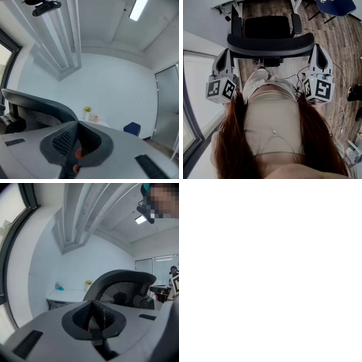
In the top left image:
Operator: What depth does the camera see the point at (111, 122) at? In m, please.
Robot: 1.26 metres
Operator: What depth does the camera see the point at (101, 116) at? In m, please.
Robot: 1.28 metres
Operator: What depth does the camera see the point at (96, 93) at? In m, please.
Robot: 1.39 metres
